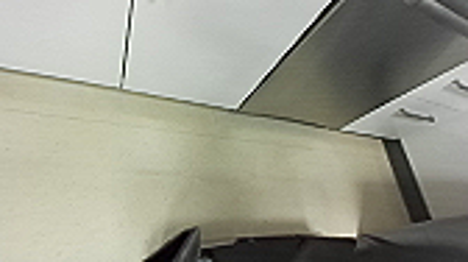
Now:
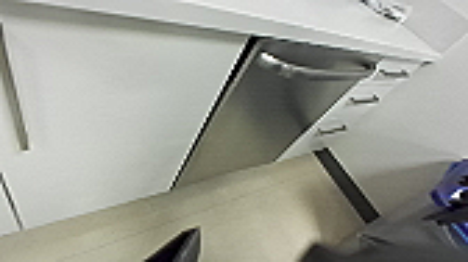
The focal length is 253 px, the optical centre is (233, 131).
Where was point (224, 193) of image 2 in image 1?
[281, 137]
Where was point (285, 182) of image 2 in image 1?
[342, 154]
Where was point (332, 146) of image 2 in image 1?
[407, 138]
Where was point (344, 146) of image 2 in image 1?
[422, 142]
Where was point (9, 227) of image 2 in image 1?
[115, 80]
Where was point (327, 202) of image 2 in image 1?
[379, 190]
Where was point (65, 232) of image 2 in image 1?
[147, 108]
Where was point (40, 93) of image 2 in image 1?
out of view
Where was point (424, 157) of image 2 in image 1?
out of view
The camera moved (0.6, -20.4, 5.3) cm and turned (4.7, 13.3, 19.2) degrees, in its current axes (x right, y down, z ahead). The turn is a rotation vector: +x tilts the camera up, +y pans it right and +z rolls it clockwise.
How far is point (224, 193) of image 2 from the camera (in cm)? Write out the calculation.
Same point in image 1: (281, 137)
Lens distortion: small
Corrected for the turn = (281, 137) rotated by (-4.7, -13.3, -19.2) degrees = (226, 151)
Parallax in y = 151 − 193 = -42 px
Pixels from centre = 151 − 131 = 20 px
Depth = (focal length × move down − pixels from centre × move ahead) ÷ parallax = (253 × (-20.4) − 20 × 5.3) ÷ (-42) = (-5161.2 − 106) ÷ (-42) = -5267.2 ÷ (-42) = 125.4 cm
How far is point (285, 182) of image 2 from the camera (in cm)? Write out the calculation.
Same point in image 1: (342, 154)
Lens distortion: small
Corrected for the turn = (342, 154) rotated by (-4.7, -13.3, -19.2) degrees = (284, 147)
Parallax in y = 147 − 182 = -35 px
Pixels from centre = 147 − 131 = 16 px
Depth = (focal length × move down − pixels from centre × move ahead) ÷ parallax = (253 × (-20.4) − 16 × 5.3) ÷ (-35) = (-5161.2 − 84.8) ÷ (-35) = -5246 ÷ (-35) = 149.9 cm
